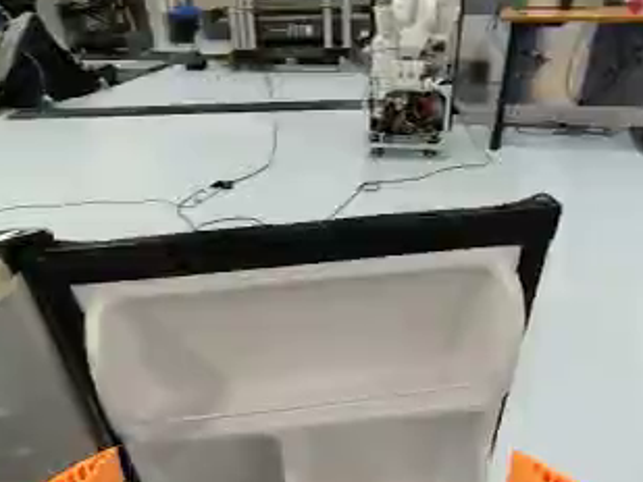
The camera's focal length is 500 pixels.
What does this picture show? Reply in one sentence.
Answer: An open fridge door with empty white shelves and a dark seal stands in a workshop-like room with a pale floor, loose cables and a white wheeled machine behind it, while two orange gripper tips show at the bottom.
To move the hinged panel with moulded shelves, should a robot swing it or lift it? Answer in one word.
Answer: Swing
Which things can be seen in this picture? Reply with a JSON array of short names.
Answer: ["open fridge door", "orange gripper tips", "cables on the floor", "white machine on wheels", "table with a wooden top"]
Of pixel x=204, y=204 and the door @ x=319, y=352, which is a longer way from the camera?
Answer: pixel x=204, y=204
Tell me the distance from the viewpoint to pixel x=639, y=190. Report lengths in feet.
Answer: 8.6 feet
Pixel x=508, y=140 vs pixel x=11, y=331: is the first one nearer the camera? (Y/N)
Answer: N
